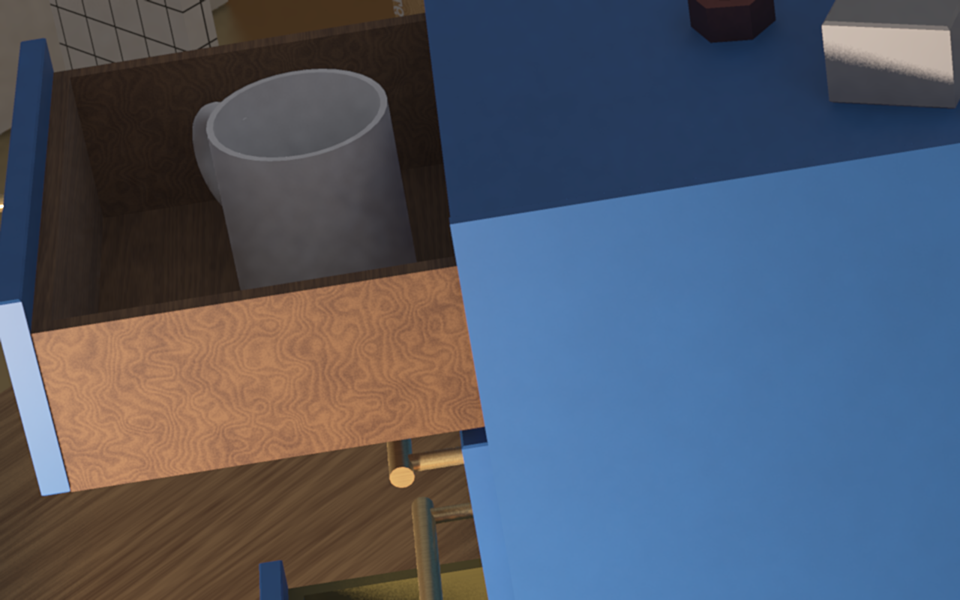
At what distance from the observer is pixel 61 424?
4.474 feet

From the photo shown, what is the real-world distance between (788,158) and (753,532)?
0.580 ft

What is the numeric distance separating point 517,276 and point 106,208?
0.306 meters

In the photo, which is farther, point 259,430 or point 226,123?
point 226,123

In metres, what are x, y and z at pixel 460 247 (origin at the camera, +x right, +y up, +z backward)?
(-0.008, 0.021, -1.320)

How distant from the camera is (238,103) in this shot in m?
1.468

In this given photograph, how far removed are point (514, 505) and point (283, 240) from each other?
0.157m

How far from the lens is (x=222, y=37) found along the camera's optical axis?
4.476 metres

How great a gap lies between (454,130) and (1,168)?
2938 millimetres

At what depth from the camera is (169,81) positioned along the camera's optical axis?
153.2 centimetres

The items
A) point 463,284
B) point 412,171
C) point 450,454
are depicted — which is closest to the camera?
point 463,284

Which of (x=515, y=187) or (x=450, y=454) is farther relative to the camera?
(x=450, y=454)

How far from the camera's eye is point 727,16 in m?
1.404

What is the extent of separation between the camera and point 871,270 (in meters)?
1.339

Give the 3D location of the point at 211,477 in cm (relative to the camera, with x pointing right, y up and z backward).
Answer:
(-17.4, -11.5, -213.3)

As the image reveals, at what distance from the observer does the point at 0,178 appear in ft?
13.884

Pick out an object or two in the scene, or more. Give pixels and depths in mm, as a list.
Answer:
- mug (309, 193): 1419 mm

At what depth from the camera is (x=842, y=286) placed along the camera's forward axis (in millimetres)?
1343
